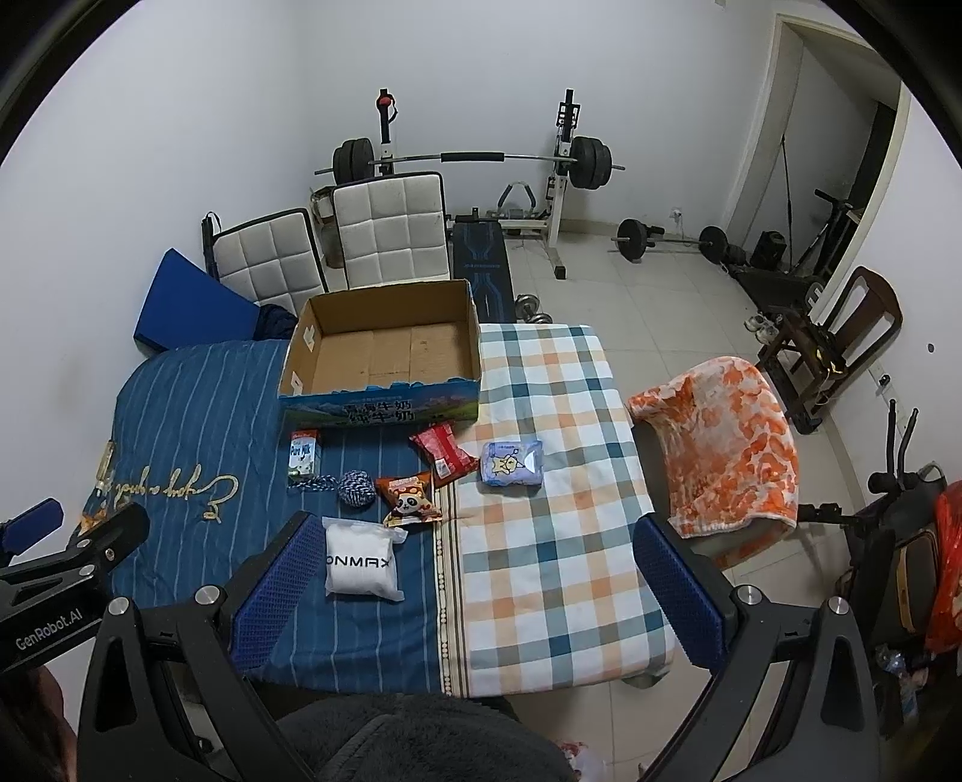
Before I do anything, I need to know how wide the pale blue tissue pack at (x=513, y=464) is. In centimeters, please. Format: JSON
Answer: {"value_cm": 9.5}
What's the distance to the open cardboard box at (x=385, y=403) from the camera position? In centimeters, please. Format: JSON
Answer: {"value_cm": 55.8}
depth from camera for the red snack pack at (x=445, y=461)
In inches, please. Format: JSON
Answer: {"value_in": 22.1}
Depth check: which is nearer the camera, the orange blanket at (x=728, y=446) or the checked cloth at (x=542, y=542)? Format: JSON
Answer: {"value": "checked cloth"}
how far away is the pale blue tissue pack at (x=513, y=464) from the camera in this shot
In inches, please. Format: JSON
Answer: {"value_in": 22.2}
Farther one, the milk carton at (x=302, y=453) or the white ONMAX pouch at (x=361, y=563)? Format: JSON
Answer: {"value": "milk carton"}
